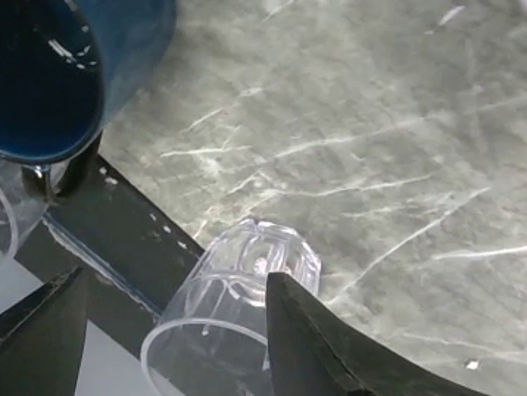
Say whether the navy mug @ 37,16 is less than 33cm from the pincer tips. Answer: Yes
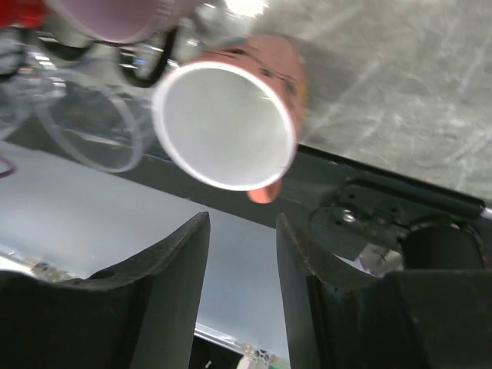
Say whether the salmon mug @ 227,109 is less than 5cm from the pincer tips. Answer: No
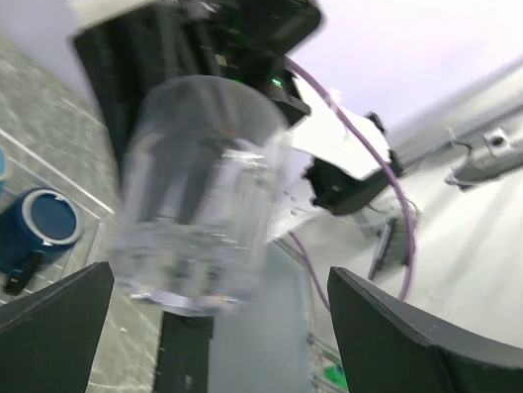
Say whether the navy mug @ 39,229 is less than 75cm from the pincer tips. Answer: Yes
